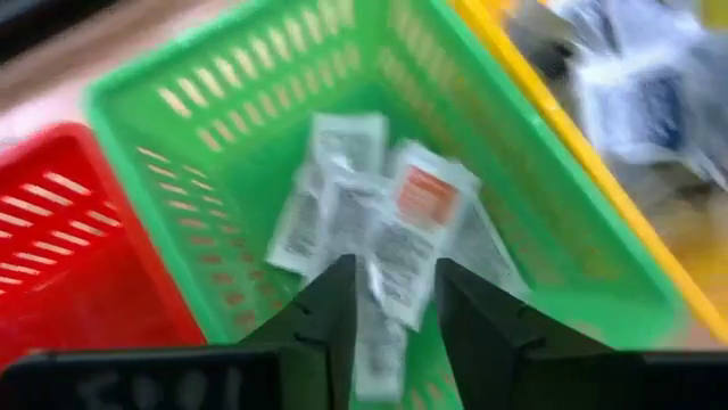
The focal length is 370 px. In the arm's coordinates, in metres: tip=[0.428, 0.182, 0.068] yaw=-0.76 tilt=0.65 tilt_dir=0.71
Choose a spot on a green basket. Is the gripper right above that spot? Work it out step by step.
Green basket: pixel (200, 112)
Going straight down, the gripper lands at: (389, 282)
Gap right in the image ≈ -0.071 m
Gap up in the image ≈ 0.060 m
Image right, in the arm's axes = (cos(yaw), sin(yaw)) = (cos(-0.76), sin(-0.76)) = (0.725, -0.689)
Image up, in the arm's axes = (-sin(yaw), cos(yaw)) = (0.689, 0.725)
Move = gap right · image right + gap up · image up = -0.071 · (0.725, -0.689) + 0.060 · (0.689, 0.725) = (-0.010, 0.092) m
Goal = tip + move = (0.428, 0.182) + (-0.010, 0.092) = (0.418, 0.274) m
Length of the move = √((-0.010)² + 0.092²) = 0.093 m
Lined up (within 0.02 m)? 0.093 ≥ 0.02, so no
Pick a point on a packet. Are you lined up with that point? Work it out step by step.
Packet: pixel (421, 210)
Going straight down, the gripper lands at: (389, 282)
Gap right in the image ≈ 0.011 m
Gap up in the image ≈ 0.025 m
Image right, in the arm's axes = (cos(yaw), sin(yaw)) = (cos(-0.76), sin(-0.76)) = (0.725, -0.689)
Image up, in the arm's axes = (-sin(yaw), cos(yaw)) = (0.689, 0.725)
Move = gap right · image right + gap up · image up = 0.011 · (0.725, -0.689) + 0.025 · (0.689, 0.725) = (0.025, 0.011) m
Goal = tip + move = (0.428, 0.182) + (0.025, 0.011) = (0.453, 0.193) m
Length of the move = √(0.025² + 0.011²) = 0.027 m
Lined up (within 0.02 m)? 0.027 ≥ 0.02, so no
